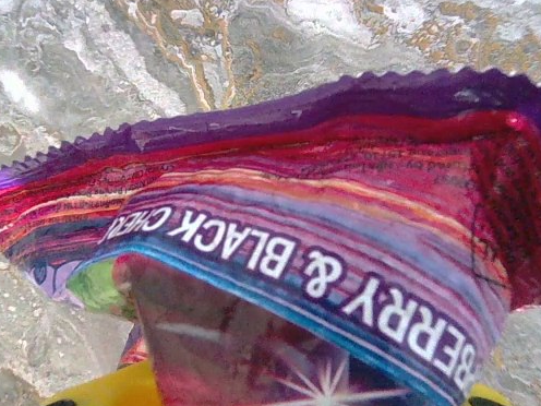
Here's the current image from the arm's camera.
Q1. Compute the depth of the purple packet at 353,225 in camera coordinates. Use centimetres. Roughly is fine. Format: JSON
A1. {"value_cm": 6}

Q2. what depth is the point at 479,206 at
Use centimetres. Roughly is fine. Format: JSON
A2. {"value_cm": 6}

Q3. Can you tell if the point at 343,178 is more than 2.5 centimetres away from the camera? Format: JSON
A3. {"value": true}

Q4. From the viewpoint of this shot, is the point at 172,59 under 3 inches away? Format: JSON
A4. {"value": false}

